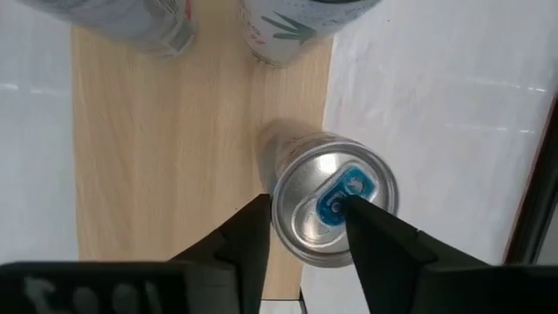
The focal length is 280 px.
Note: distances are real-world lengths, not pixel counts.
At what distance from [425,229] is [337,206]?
0.265 metres

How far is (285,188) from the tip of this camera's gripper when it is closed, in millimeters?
12

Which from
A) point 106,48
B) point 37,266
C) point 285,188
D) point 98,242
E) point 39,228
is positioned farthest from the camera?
point 39,228

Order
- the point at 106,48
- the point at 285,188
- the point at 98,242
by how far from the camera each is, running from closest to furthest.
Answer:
the point at 285,188, the point at 106,48, the point at 98,242

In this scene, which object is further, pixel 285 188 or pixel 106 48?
pixel 106 48

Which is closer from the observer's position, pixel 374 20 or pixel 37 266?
pixel 37 266

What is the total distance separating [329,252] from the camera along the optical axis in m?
0.116

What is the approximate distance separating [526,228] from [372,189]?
0.349m

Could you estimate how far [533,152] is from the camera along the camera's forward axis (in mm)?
322

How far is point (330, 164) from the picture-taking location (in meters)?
0.112

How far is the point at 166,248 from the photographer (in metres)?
0.245

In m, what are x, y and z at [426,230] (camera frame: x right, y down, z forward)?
(0.168, 0.084, 0.327)

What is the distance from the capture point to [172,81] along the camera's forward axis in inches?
8.59

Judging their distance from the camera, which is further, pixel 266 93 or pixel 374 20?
pixel 374 20

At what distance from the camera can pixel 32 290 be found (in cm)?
3.3

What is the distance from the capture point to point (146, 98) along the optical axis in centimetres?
21.9

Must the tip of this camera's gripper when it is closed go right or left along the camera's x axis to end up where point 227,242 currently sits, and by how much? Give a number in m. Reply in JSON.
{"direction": "left", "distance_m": 0.024}

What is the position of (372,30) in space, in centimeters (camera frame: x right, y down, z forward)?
(8.8, -12.5, 27.4)

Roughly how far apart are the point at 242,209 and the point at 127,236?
0.198 meters

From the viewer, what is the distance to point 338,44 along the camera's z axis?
0.273 metres

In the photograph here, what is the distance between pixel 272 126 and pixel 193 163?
0.072 m

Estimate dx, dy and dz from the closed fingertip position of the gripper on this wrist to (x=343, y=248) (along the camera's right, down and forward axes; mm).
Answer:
(15, 18, 8)

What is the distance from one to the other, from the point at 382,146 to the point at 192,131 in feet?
0.633

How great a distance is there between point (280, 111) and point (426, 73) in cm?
16.8

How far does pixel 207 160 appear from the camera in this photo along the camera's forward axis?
23.5 cm

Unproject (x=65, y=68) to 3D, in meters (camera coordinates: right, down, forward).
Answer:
(-0.191, -0.080, 0.246)

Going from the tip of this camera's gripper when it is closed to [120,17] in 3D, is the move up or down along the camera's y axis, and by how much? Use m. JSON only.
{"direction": "up", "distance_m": 0.076}
